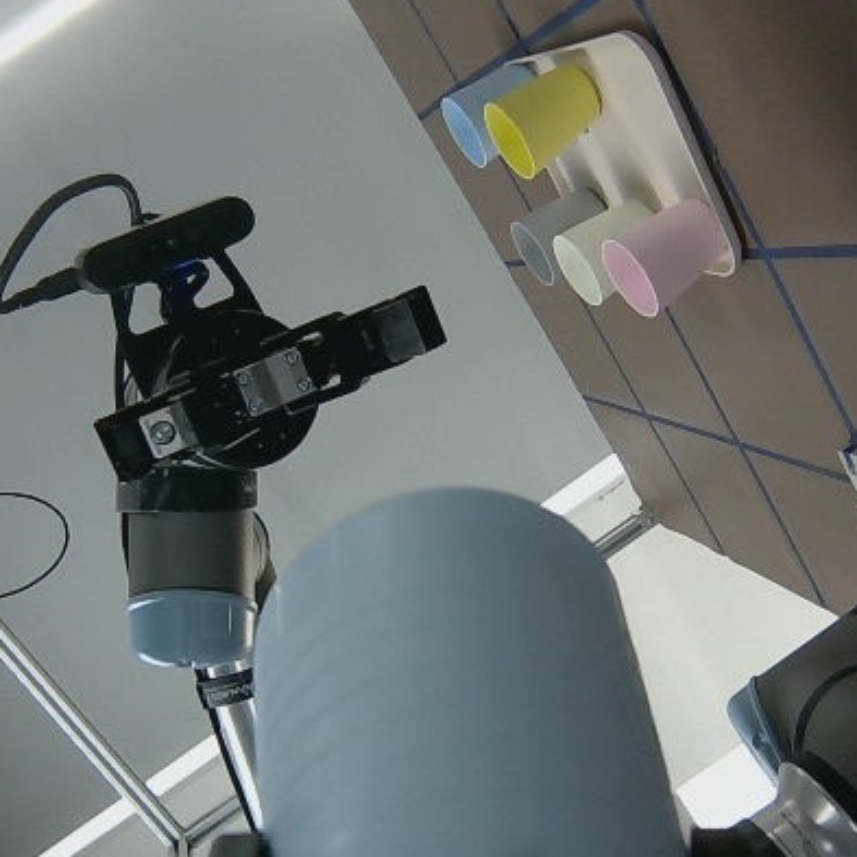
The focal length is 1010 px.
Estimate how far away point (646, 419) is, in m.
1.356
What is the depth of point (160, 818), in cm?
172.3
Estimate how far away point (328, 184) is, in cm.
207.7
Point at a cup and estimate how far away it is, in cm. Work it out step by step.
Pixel: (537, 121)
Opposite edges: (499, 150), (585, 73)
Size in pixels = √((585 − 499)² + (150 − 73)²) = 115 px
Real size ≈ 10.1 cm
Distance from the camera = focal length × real size / size in pixels = 1010 × 10.1 / 115 = 88.7 cm
